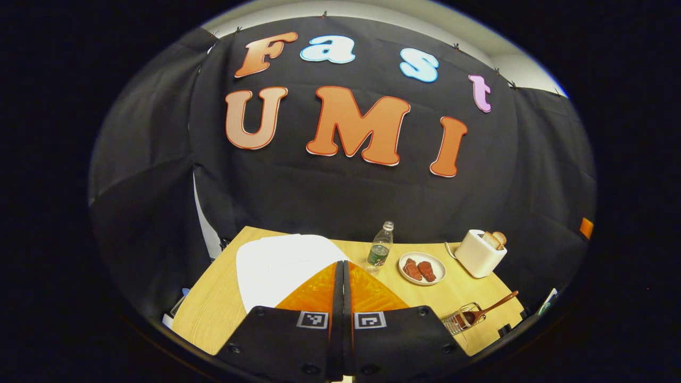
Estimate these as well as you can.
(1) What's the distance from my viewpoint to the surface at (x=270, y=89) (centimetres)? A rough figure will do.
Solution: 53
(2) Does the surface at (x=291, y=130) or the surface at (x=321, y=291) sit farther from the camera?
Solution: surface at (x=291, y=130)
(3) please estimate depth for the surface at (x=333, y=161)
In centimetres, please. A rough figure will do.
Solution: 64
(4) How far does the camera sit from the surface at (x=437, y=277) (centimetres)? A rough figure will do.
Solution: 48
(5) I'd like the distance from the camera to the surface at (x=465, y=106). In centimetres, please. A rough figure will do.
Solution: 53
(6) Guess how far the surface at (x=307, y=197) is from the lens. In centimetres, please. A rough figure will do.
Solution: 70
(7) Estimate how far the surface at (x=465, y=106) lies from the surface at (x=333, y=161) in the physical scene. In centimetres, please. A rough figure will do.
Solution: 70
